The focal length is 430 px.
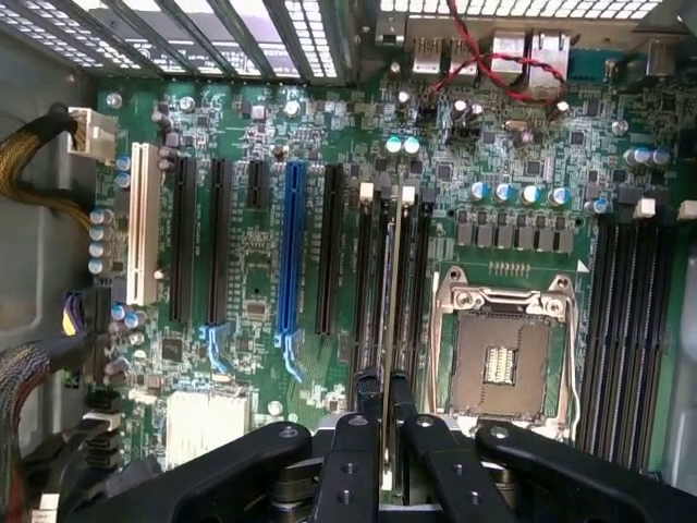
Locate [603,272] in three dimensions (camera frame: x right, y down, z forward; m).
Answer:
(0.133, 0.003, 0.220)

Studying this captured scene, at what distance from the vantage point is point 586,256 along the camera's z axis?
0.224 meters

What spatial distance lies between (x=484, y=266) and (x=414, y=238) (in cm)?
4.0

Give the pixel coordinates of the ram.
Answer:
(389, 316)

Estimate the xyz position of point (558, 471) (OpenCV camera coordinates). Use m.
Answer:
(0.044, 0.042, 0.088)

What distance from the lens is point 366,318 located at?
0.761 feet

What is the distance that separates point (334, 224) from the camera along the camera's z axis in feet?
0.749

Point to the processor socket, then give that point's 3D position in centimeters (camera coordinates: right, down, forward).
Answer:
[500,359], at (8.2, 5.0, 22.9)

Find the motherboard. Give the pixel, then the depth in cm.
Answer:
[252,283], 23.8 cm

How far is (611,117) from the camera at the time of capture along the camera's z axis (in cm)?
22.0

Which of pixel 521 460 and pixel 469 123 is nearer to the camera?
pixel 521 460

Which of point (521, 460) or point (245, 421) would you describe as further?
point (245, 421)

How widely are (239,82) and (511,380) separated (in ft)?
0.718

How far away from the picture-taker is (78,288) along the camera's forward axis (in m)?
0.239

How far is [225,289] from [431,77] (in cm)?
15.6

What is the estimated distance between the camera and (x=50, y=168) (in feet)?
0.722

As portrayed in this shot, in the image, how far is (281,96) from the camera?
0.231m

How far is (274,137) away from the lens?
23.2cm

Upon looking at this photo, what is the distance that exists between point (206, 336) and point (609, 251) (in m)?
0.215

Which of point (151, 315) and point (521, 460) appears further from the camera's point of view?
point (151, 315)
